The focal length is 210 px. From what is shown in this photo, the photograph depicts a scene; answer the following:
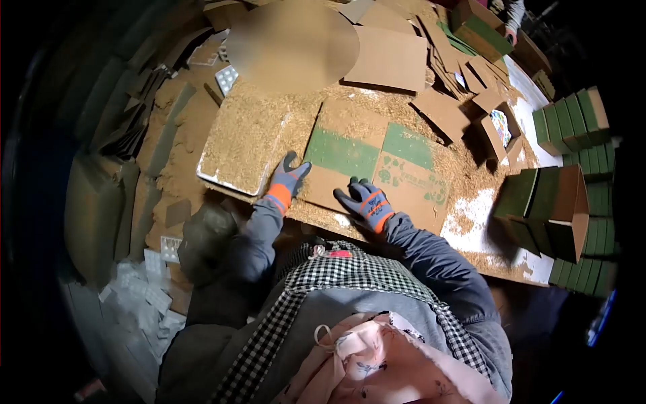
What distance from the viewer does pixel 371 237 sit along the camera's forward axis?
529 mm

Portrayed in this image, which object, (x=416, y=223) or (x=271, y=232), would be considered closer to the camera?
(x=271, y=232)

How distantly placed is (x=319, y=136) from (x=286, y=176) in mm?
162

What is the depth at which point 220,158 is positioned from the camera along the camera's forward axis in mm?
469

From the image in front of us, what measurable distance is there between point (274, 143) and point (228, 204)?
842 mm

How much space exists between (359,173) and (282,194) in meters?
0.22

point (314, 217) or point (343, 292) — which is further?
point (314, 217)

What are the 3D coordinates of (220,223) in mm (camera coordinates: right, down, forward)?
(-541, 163, 1104)

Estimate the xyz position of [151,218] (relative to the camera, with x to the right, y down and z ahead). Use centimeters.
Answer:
(-117.3, 16.6, 113.9)

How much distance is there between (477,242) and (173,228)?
1.67m

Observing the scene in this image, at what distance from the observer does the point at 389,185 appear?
509mm

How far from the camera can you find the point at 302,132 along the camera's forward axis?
520mm

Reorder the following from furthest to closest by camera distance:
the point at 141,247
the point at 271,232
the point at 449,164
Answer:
1. the point at 141,247
2. the point at 449,164
3. the point at 271,232

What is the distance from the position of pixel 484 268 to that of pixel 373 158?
59.1 centimetres

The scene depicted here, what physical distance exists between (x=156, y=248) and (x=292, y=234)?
1.01 m

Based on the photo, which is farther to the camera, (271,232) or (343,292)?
(271,232)

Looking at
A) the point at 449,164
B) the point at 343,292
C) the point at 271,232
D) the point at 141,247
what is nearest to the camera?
the point at 343,292

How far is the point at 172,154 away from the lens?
1173mm

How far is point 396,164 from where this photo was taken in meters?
0.51

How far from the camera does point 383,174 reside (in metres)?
0.51

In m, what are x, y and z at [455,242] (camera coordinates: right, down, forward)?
(0.454, 0.151, 0.537)

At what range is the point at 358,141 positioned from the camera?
50.6 cm

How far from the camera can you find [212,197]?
1229 mm
